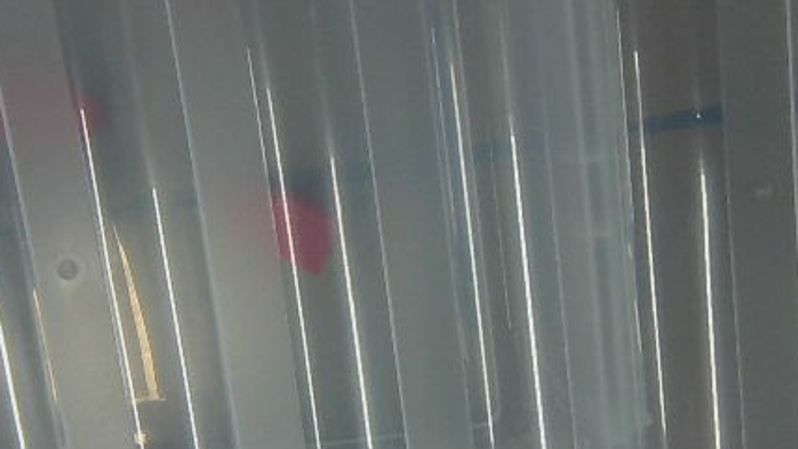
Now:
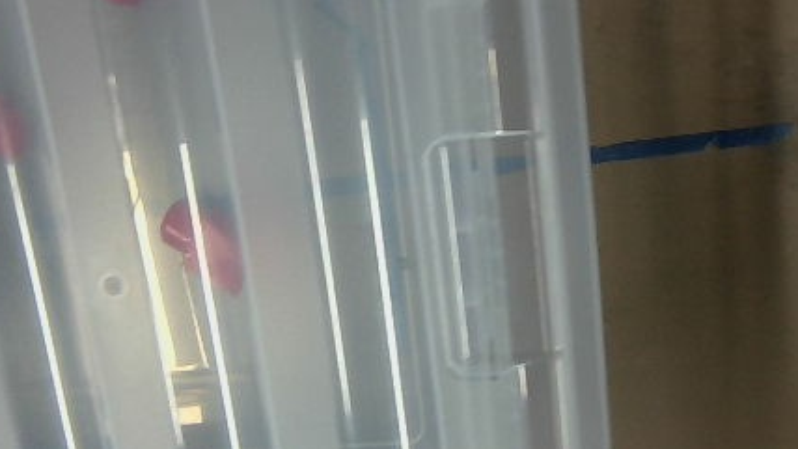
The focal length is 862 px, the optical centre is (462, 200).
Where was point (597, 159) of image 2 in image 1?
[657, 128]
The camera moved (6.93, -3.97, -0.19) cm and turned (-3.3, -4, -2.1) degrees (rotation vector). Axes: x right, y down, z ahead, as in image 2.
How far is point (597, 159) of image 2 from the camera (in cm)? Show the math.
Match in image 1: (657, 128)
Lens distortion: small
Without the rotation = (657, 128) rotated by (3.3, 4, 2.1) degrees = (726, 84)
Disparity in x = 726 − 597 = 129 px
Pixels from centre = 726 − 462 = 264 px
Depth = (focal length × move right − pixels from centre × move ahead) / disparity = (862 × 6.93 − 264 × (-0.19)) / 129 = (5973.66 − (-50.16)) / 129 = 6023.82 / 129 = 46.7 cm
